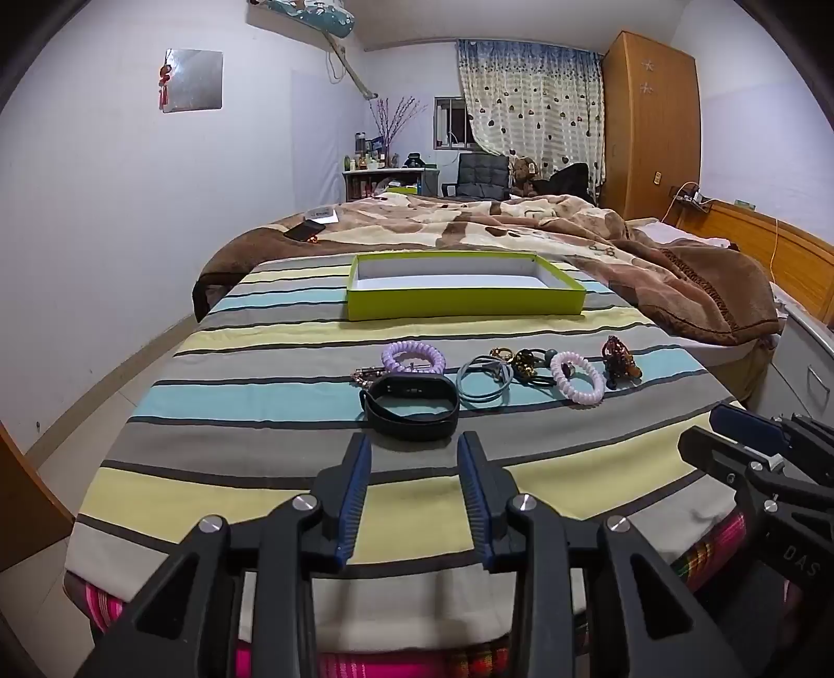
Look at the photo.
Let me know whether the black wristband at (x=404, y=385) exceeds 4.9 cm in width. Answer: yes
